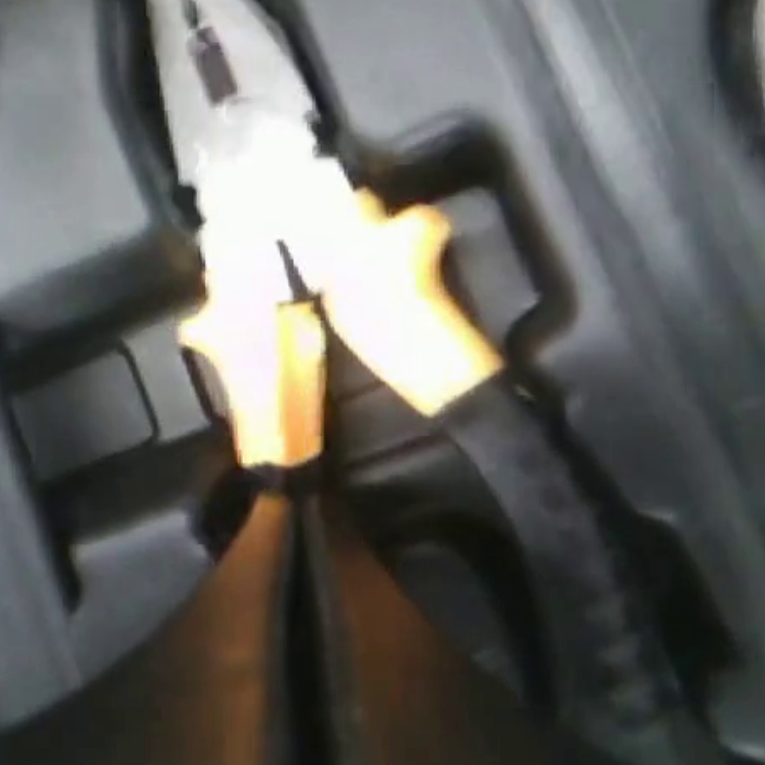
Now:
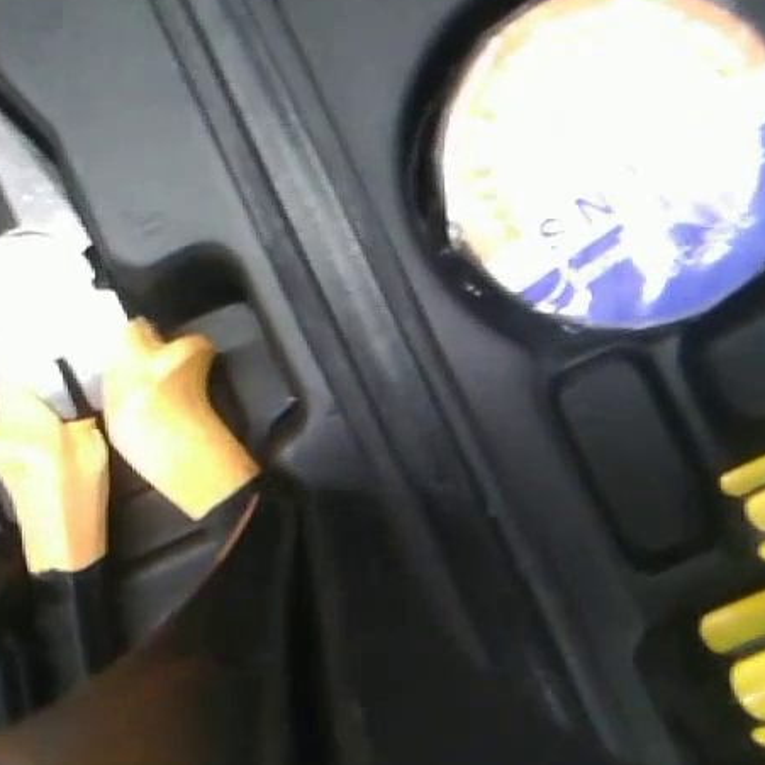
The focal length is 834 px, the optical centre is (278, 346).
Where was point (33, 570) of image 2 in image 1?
[244, 462]
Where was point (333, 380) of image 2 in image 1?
[610, 273]
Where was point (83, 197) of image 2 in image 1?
[322, 56]
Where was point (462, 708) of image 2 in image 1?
on the gripper
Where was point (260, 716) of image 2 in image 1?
on the gripper
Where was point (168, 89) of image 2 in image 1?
out of view
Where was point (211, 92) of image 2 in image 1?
out of view
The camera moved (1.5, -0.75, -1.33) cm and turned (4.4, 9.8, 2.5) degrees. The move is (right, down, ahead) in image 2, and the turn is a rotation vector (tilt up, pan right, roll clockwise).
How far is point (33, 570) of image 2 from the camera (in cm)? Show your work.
Match in image 1: (244, 462)
Lens distortion: small
Without the rotation = (244, 462) rotated by (-4.4, -9.8, -2.5) degrees = (104, 536)
Parallax in x = 104 − 33 = 71 px
Pixels from centre = 104 − 278 = -174 px
Depth = (focal length × move right − pixels from centre × move ahead) / parallax = (834 × 1.5 − (-174) × (-1.33)) / 71 = (1251 − 231.42) / 71 = 1019.58 / 71 = 14.4 cm
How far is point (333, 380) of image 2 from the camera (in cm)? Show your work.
Match in image 1: (610, 273)
Lens distortion: small
Without the rotation = (610, 273) rotated by (-4.4, -9.8, -2.5) degrees = (451, 329)
Parallax in x = 451 − 333 = 118 px
Pixels from centre = 451 − 278 = 173 px
Depth = (focal length × move right − pixels from centre × move ahead) / parallax = (834 × 1.5 − 173 × (-1.33)) / 118 = (1251 − (-230.09)) / 118 = 1481.09 / 118 = 12.6 cm
